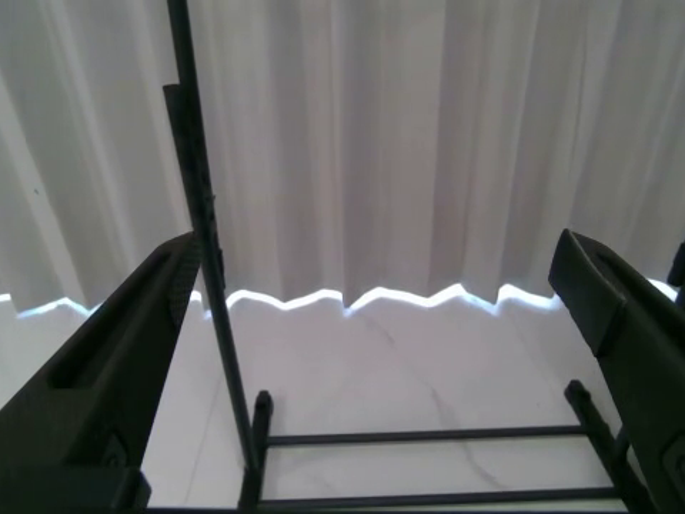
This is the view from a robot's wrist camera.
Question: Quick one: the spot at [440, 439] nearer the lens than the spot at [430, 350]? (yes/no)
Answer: Yes.

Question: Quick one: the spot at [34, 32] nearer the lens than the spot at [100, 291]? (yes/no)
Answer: Yes.

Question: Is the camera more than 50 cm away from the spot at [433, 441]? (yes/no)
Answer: Yes.

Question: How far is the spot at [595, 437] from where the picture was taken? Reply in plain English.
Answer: Depth: 96.3 cm.

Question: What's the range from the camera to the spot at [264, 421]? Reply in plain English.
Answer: Maybe 99.5 cm.

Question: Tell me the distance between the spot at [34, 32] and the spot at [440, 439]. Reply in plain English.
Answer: Roughly 124.0 cm in a straight line.

